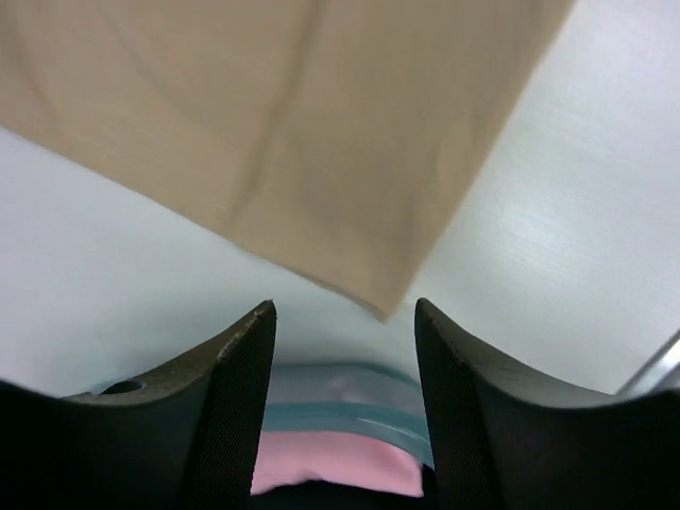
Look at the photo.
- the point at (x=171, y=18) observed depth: 24 centimetres
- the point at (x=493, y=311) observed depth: 27 centimetres
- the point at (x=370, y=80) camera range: 23 centimetres
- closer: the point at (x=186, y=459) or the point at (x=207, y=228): the point at (x=186, y=459)
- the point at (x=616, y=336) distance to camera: 25 centimetres
